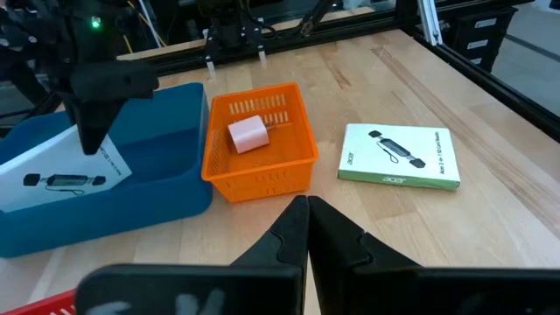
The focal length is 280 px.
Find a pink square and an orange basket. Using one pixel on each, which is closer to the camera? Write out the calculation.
Pink square: pixel (248, 132), depth ≈ 35.4 cm
Orange basket: pixel (262, 171), depth ≈ 26.9 cm
Compare the depths: 26.9 < 35.4
Answer: orange basket
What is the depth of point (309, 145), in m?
0.295
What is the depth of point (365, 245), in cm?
6.7
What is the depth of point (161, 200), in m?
0.279
